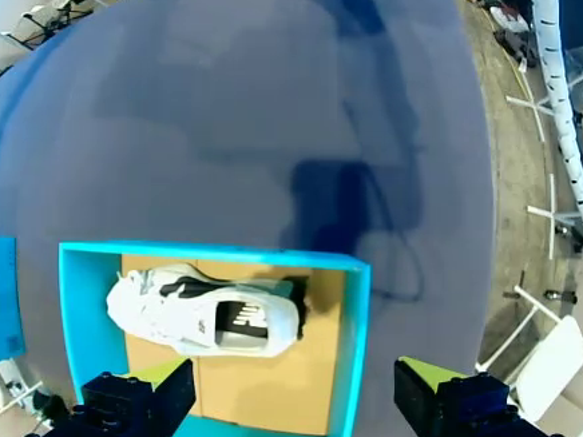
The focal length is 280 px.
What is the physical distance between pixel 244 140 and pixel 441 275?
352mm

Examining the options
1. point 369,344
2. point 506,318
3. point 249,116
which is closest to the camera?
point 369,344

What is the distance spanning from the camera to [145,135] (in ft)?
1.401

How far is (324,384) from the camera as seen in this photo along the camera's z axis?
0.361 m

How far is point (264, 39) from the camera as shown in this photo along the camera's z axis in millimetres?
424

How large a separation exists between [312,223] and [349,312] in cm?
13.5

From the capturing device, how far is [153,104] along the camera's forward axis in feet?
1.416

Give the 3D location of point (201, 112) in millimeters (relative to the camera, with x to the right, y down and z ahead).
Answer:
(-144, -174, 420)

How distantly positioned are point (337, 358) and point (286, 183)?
0.253 meters

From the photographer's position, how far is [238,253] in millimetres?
260

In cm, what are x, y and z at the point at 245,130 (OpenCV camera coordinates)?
(-6.9, -13.4, 41.0)

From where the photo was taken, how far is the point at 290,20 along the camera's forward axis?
16.69 inches

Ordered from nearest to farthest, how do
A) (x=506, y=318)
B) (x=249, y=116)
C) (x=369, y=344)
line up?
1. (x=369, y=344)
2. (x=249, y=116)
3. (x=506, y=318)

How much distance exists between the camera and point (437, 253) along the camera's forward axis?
14.53 inches

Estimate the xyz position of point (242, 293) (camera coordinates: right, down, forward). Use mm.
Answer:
(-54, 81, 300)

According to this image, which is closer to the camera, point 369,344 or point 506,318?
point 369,344

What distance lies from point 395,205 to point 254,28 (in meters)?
0.393

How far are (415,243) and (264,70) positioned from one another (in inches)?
14.04

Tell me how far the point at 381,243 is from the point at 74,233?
0.547 meters

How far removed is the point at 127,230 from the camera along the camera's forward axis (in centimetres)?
41.5

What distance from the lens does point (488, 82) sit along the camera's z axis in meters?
1.135

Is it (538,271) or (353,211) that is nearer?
(353,211)
